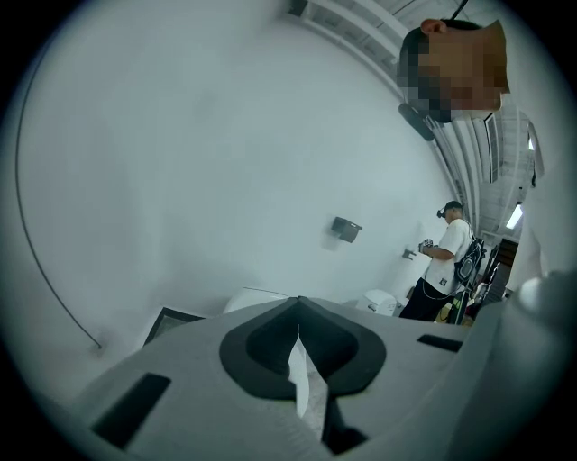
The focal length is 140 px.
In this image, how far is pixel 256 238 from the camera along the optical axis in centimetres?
79.4

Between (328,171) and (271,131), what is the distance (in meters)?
0.42

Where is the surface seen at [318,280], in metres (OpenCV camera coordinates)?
(0.199, 0.388, 1.014)

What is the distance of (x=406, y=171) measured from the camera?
1054 mm

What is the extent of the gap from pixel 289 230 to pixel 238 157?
514 mm

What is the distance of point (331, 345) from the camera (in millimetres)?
63

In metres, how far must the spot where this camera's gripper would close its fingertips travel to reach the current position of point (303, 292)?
0.99

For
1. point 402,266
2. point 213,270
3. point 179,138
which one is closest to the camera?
point 179,138

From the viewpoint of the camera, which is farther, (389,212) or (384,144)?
(389,212)

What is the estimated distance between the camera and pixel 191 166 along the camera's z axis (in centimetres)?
58.6

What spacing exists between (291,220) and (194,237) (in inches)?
23.04

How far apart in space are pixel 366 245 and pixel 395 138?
1.03 metres

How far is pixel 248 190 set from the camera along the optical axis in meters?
0.71

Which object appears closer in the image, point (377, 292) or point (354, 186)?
point (354, 186)

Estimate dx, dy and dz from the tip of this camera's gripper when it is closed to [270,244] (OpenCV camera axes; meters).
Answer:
(-0.144, 0.032, 0.720)

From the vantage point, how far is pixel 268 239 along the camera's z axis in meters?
0.82

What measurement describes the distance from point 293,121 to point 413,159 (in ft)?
4.33

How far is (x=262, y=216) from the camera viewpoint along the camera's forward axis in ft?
2.54

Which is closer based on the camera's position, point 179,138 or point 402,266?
point 179,138

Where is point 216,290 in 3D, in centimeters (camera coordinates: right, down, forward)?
(-50.4, 39.7, 79.3)

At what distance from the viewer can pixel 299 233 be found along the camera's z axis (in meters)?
0.87

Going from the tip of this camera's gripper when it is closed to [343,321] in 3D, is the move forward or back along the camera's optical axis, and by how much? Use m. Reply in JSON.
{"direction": "back", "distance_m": 0.045}

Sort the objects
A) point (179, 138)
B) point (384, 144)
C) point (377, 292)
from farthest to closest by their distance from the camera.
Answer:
point (377, 292) > point (384, 144) > point (179, 138)

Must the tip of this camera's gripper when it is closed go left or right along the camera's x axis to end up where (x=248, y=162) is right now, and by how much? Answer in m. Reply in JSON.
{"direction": "left", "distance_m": 0.249}

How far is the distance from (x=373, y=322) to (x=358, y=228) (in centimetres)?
91.7

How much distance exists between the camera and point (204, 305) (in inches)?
31.16

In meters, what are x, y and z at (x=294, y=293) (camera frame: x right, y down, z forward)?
(0.010, 0.472, 0.974)
